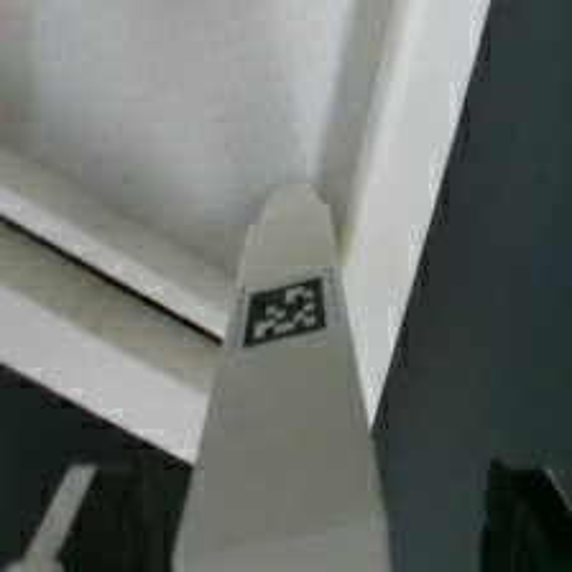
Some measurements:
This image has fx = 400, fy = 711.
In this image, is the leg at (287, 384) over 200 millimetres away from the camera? No.
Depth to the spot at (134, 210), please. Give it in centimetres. Looks like 18.6 centimetres.
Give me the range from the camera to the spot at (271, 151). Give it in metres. Roughly 0.180 metres.
